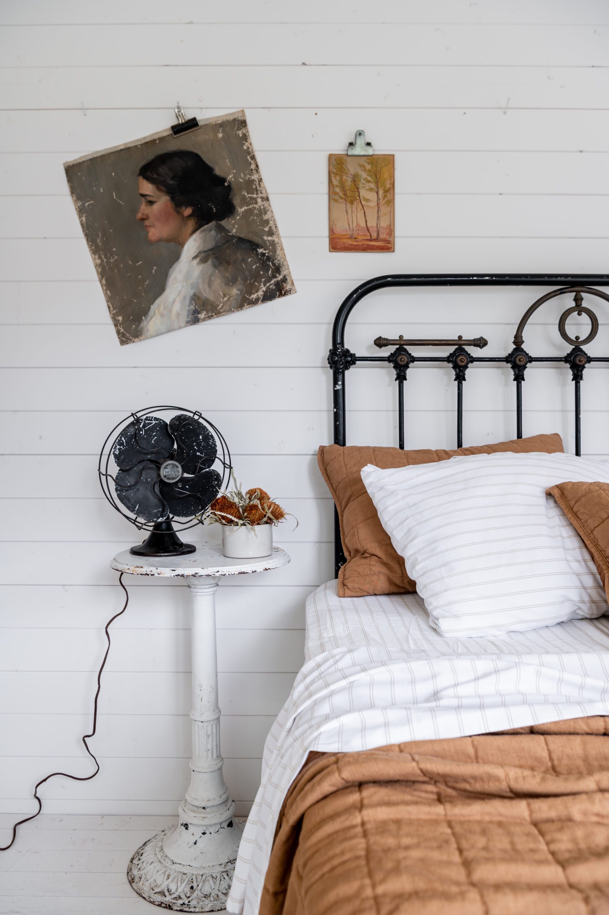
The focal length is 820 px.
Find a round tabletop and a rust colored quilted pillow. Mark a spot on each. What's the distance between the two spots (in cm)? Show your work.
Round tabletop: pixel (198, 563), depth ≈ 190.6 cm
Rust colored quilted pillow: pixel (363, 513), depth ≈ 196.6 cm
Difference in the image plane ≈ 40.4 cm
Depth difference = 196.6 − 190.6 = 6.0 cm
Distance = √(difference in the image plane² + depth difference²) = √(40.4² + 6.0²) = 40.8 cm
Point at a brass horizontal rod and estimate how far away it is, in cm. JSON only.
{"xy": [457, 342], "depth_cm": 215.3}
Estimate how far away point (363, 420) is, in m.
2.212
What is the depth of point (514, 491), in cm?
174.0
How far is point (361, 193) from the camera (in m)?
2.176
